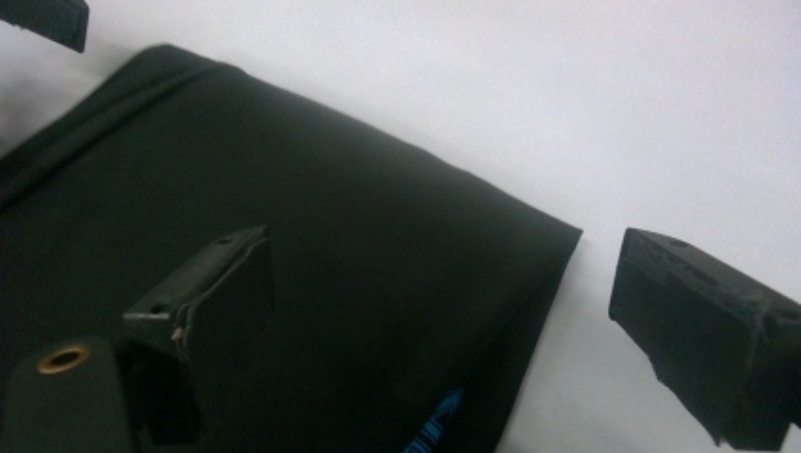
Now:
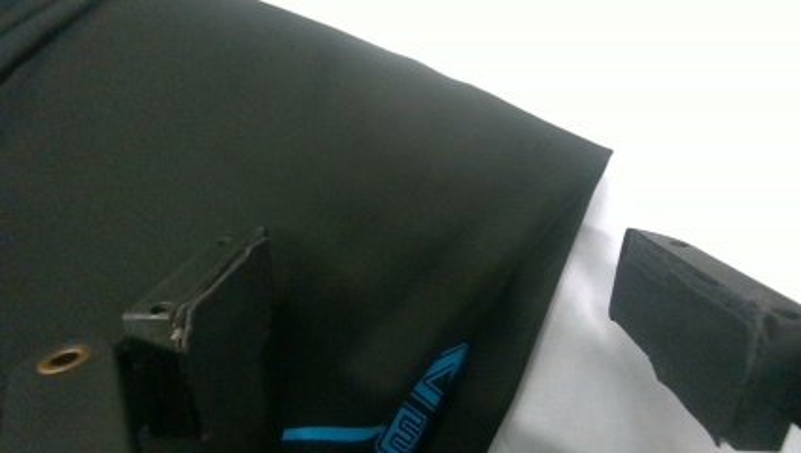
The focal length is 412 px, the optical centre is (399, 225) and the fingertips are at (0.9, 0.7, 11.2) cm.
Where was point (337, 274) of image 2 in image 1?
[337, 317]
